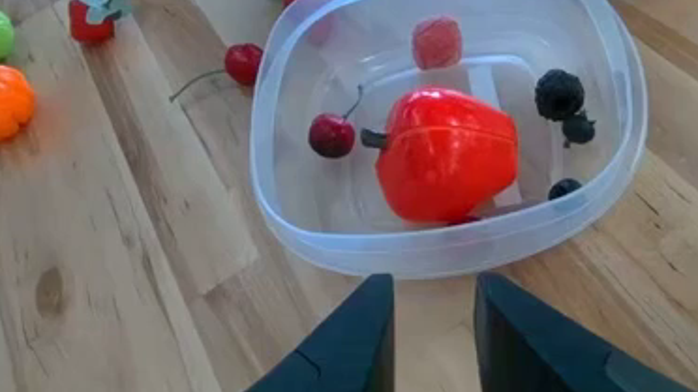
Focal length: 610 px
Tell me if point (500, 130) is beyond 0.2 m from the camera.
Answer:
yes
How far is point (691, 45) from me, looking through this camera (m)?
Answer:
about 0.300 m
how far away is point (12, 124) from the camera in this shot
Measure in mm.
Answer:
about 410 mm
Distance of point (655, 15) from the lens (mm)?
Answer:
about 316 mm
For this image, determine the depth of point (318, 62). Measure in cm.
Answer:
about 36.5 cm
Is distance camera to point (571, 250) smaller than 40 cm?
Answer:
yes
